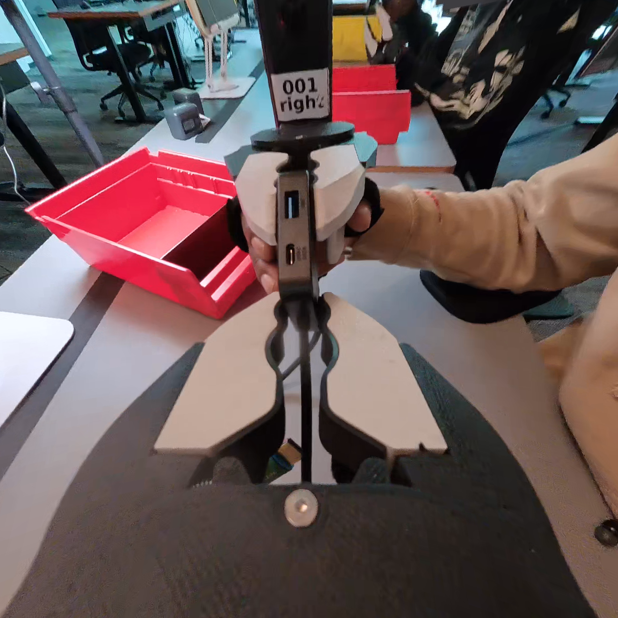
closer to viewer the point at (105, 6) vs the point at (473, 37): the point at (473, 37)
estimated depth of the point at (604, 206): 28 centimeters
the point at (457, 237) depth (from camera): 32 centimeters
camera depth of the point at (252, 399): 7 centimeters
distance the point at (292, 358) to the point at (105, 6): 366 centimeters
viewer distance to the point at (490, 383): 32 centimeters
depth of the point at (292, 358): 34 centimeters
